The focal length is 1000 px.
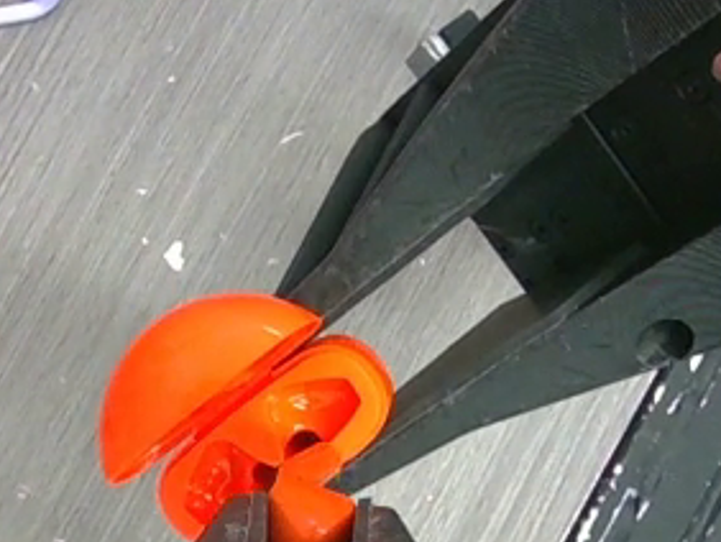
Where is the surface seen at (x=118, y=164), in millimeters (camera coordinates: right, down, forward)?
(-92, -40, 386)

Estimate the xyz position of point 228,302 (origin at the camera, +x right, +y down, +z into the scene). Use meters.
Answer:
(-0.022, 0.005, 0.168)

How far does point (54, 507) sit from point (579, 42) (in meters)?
0.282

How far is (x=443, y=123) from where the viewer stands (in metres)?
0.171

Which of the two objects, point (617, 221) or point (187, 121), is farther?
point (187, 121)

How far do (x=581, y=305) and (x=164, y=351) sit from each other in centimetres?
7.2

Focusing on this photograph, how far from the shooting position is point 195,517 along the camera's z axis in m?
0.179

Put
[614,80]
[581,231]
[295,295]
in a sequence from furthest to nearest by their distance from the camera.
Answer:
[581,231]
[295,295]
[614,80]

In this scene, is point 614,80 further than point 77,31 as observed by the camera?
No

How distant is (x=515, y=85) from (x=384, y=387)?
0.180 ft

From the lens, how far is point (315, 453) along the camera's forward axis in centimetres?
17.5

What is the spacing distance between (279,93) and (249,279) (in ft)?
0.242

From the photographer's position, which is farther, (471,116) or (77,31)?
(77,31)

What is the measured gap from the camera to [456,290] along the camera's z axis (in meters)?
0.403

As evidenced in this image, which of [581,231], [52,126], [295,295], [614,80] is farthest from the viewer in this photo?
[52,126]

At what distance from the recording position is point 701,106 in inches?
6.80

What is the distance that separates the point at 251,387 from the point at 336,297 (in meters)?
0.022

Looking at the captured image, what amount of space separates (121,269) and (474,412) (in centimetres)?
22.9

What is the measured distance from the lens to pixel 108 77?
15.32 inches

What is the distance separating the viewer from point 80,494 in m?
0.367

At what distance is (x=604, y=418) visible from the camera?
0.408 metres

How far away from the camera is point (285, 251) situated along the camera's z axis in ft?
1.289

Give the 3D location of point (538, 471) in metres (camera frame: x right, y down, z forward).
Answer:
(0.071, 0.081, 0.400)
